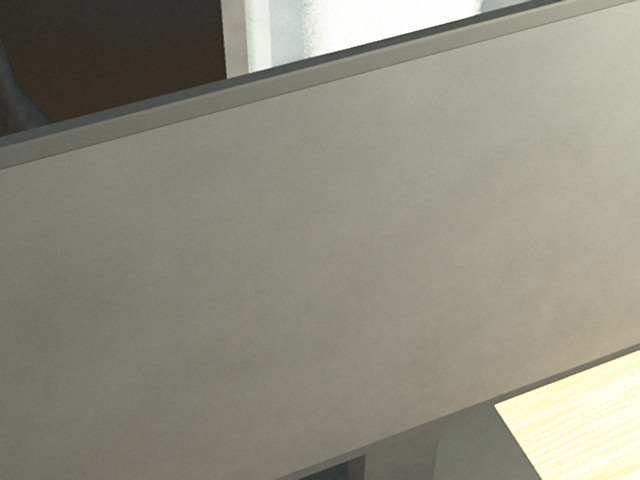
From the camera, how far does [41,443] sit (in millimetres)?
516

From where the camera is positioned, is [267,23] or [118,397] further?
[267,23]

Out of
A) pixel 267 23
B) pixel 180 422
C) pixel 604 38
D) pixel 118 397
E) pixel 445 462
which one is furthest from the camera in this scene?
pixel 267 23

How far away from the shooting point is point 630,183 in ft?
1.87

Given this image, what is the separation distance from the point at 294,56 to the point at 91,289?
559 millimetres

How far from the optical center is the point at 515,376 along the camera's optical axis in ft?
2.18

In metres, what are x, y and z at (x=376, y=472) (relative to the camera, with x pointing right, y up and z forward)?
(0.038, -0.156, 0.700)

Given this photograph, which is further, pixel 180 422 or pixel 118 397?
pixel 180 422

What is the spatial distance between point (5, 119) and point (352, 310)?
0.31 metres

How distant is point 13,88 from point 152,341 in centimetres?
29.8

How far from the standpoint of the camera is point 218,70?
1119mm

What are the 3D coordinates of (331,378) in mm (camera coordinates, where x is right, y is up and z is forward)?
(6, -77, 581)

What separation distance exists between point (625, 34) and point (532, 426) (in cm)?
40.4

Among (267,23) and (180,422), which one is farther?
(267,23)

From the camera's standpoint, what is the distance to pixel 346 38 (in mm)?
959

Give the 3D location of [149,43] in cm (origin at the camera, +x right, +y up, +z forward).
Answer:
(-17.2, 19.9, 105.6)

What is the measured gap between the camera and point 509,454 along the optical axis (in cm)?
78.0

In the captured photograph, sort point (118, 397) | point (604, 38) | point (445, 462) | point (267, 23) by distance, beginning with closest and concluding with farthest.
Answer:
point (604, 38) → point (118, 397) → point (445, 462) → point (267, 23)

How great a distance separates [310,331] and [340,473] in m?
0.26

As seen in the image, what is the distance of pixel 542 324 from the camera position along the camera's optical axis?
0.64 meters

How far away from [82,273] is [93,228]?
0.03 metres

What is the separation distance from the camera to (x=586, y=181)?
0.55 metres

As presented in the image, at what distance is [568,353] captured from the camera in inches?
26.50
